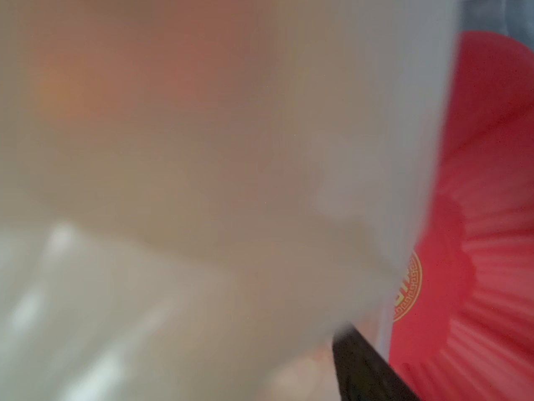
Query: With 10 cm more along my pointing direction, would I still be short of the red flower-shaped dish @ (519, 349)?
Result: no
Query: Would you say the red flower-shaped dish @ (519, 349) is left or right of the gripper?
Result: right
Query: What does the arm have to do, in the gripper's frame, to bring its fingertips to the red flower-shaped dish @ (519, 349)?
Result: right 17.9 cm, down 8.1 cm, forward 4.8 cm
